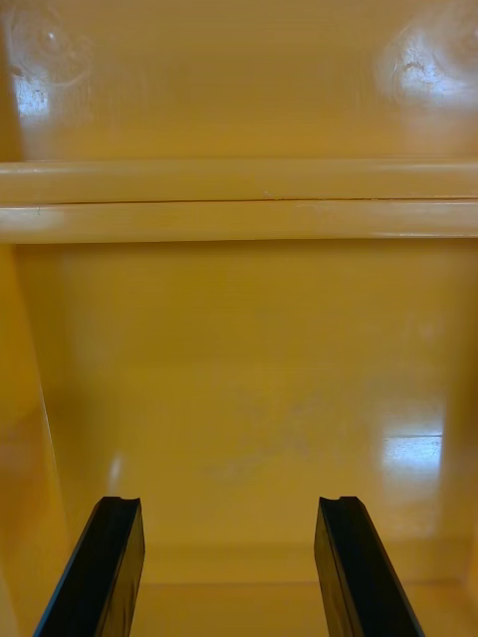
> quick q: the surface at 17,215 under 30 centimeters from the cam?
yes
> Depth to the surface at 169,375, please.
24.5 centimeters
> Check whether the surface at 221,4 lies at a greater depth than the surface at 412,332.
no
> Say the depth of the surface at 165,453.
26.2 centimeters
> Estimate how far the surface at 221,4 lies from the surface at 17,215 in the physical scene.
14.0 centimeters
